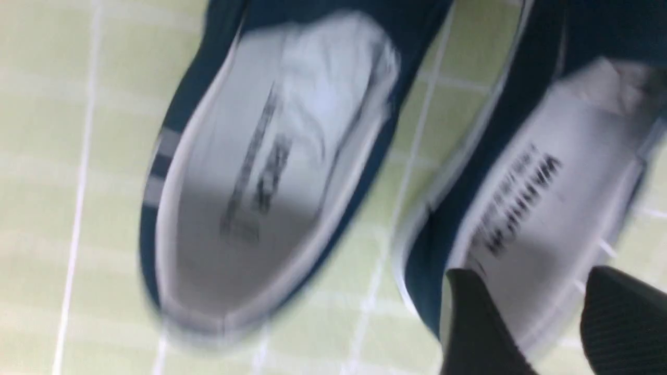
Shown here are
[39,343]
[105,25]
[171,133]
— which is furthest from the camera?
[39,343]

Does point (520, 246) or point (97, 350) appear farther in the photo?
point (97, 350)

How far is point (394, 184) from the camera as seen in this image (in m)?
0.225

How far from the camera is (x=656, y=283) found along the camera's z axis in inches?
9.88

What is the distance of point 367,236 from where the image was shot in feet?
0.756

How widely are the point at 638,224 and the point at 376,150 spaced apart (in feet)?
0.541

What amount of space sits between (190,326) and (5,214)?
0.400 feet

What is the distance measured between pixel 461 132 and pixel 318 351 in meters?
0.132

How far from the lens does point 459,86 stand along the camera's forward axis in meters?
0.215

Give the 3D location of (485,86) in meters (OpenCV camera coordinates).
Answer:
(0.069, -0.048, 0.216)

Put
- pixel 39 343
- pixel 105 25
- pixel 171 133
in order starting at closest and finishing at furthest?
pixel 171 133 < pixel 105 25 < pixel 39 343

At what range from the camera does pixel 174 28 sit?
0.198m

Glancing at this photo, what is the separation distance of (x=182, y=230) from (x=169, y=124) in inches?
1.57

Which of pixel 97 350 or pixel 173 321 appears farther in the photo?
pixel 97 350

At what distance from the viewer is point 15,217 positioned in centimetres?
21.4

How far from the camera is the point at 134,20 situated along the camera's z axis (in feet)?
0.644

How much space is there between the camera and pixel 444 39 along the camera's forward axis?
209mm

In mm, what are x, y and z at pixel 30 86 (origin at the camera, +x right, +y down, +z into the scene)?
(-128, -44, 200)

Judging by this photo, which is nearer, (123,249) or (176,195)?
(176,195)

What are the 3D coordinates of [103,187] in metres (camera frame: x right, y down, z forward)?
(-0.104, -0.002, 0.214)

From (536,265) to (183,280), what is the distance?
5.34 inches

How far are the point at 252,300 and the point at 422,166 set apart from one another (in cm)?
10.5

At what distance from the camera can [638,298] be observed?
0.101 m
